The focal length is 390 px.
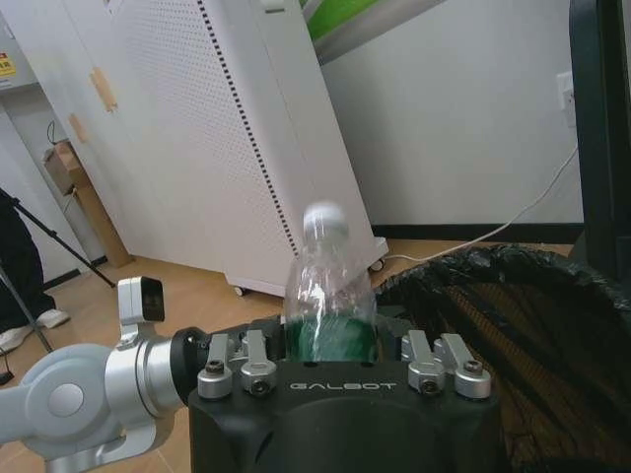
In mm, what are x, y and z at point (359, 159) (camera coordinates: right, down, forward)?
(179, -306, 1437)

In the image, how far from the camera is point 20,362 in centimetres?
178.9

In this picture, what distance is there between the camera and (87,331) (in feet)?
5.74

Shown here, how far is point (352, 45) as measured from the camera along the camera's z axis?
1236 millimetres

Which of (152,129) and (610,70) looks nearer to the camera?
(610,70)

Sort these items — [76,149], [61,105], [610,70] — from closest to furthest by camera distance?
[610,70] < [61,105] < [76,149]

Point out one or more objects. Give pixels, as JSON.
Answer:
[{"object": "clear bottle", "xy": [328, 295]}]

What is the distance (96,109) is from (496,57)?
5.569 ft

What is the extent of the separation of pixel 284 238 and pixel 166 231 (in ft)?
3.38

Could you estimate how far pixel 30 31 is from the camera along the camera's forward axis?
1960 mm

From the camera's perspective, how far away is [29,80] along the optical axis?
8.635 ft

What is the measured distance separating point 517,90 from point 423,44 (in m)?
0.29

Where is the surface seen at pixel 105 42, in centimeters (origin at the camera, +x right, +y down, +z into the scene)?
(-74.8, -72.1, 138.3)

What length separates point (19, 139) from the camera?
2.71 metres

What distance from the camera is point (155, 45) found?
1.10 m

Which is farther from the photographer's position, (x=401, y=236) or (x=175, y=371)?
(x=401, y=236)

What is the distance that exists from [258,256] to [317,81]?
545 mm

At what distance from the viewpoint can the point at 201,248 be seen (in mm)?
1630
